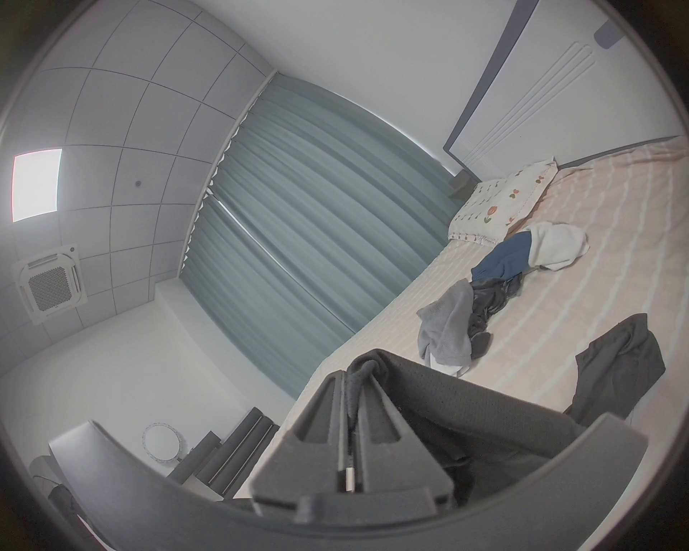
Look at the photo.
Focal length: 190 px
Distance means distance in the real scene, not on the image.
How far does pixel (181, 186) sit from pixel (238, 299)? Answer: Straight line: 158 cm.
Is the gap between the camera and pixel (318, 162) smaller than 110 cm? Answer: no
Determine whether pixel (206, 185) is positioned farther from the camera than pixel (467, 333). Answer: yes
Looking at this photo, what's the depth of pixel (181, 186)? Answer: Close to 163 cm.
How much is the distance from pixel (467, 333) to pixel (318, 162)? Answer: 174 cm
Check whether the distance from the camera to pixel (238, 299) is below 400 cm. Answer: yes
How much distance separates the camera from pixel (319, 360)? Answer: Somewhere near 209 cm.
